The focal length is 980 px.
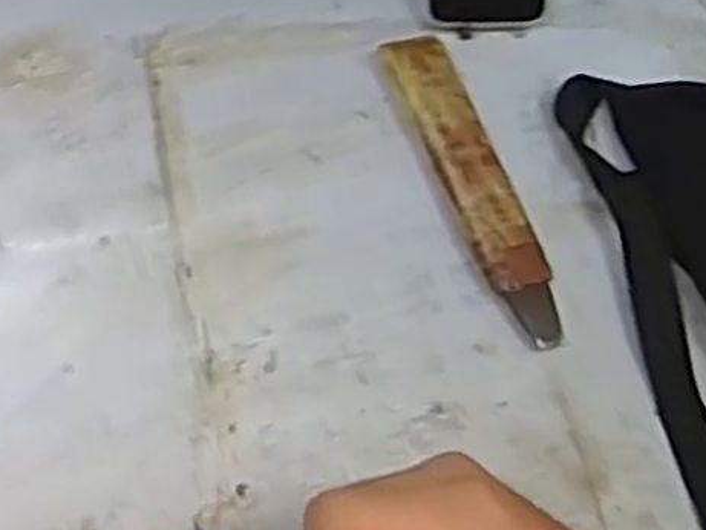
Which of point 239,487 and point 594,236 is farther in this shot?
point 594,236

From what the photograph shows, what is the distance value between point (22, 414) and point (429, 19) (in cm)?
33.6

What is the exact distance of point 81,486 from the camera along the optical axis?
46.8cm

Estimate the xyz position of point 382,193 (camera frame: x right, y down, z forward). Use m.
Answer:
(0.012, -0.041, 0.571)

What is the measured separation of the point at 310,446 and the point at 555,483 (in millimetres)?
119

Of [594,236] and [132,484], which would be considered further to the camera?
[594,236]

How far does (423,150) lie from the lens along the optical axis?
576 mm

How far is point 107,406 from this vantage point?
1.590 feet

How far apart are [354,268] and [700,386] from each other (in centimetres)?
17.9

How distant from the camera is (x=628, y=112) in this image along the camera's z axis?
60.7 cm

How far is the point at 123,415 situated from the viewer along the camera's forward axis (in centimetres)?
48.6

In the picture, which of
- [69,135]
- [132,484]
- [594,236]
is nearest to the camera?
[132,484]

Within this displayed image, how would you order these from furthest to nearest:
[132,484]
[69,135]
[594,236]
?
[594,236] → [69,135] → [132,484]

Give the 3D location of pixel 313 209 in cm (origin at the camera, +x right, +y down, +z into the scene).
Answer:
(-2.5, -3.1, 54.8)

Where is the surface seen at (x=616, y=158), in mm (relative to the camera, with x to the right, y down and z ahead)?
(141, -63, 610)

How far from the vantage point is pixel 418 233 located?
0.567 meters

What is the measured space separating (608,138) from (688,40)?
98 millimetres

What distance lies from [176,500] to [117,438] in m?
0.040

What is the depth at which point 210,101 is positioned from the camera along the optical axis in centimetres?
56.0

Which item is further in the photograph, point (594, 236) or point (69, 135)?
point (594, 236)

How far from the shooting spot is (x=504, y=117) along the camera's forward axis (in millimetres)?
615

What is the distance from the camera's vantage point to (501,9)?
62.3 cm

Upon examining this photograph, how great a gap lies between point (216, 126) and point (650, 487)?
28.0 cm
